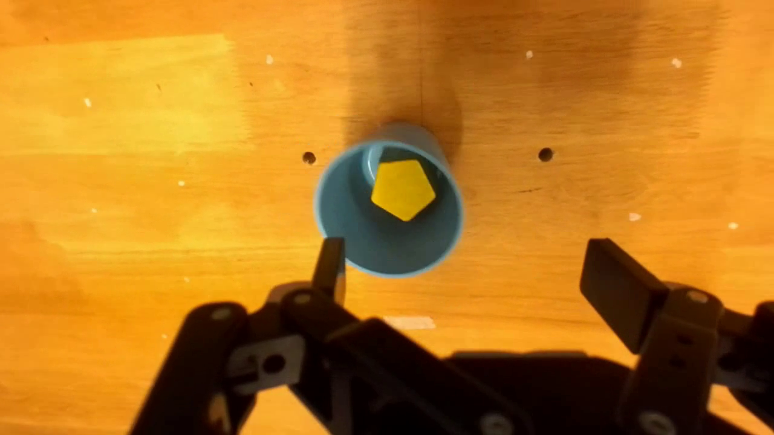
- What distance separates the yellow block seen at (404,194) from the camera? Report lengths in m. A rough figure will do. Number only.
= 0.27
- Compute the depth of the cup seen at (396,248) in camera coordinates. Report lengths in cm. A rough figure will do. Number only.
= 27
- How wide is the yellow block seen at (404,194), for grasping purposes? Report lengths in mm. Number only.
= 37
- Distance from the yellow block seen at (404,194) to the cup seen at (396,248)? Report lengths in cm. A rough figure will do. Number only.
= 3
